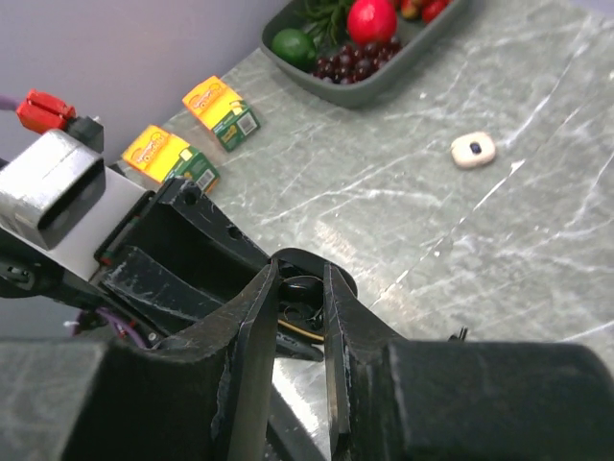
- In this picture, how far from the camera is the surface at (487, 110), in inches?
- Somewhere near 21.1 inches.
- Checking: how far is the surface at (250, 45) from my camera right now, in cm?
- Somewhere near 74.8 centimetres.
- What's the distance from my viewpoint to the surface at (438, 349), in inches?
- About 1.3 inches from the camera.
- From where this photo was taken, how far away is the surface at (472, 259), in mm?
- 455 millimetres.
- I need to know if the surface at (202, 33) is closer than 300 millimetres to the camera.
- No
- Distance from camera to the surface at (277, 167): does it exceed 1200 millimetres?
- No
